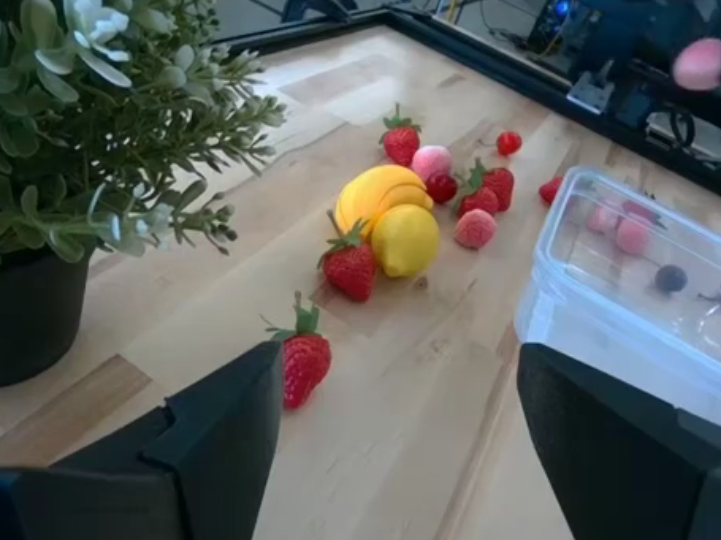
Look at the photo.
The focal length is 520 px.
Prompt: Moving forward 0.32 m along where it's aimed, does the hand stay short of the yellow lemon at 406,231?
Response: no

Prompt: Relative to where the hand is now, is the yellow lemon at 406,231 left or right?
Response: right

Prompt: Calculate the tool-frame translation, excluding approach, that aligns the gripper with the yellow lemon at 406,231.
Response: right: 0.019 m, down: 0.027 m

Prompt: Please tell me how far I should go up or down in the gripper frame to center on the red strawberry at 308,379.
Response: down: 0.066 m

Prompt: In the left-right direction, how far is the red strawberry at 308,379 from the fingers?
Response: left: 0.032 m

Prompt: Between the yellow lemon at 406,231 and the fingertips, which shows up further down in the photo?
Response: the fingertips

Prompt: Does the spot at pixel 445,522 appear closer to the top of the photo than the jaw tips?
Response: no

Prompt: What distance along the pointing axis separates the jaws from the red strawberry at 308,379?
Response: ~0.102 m

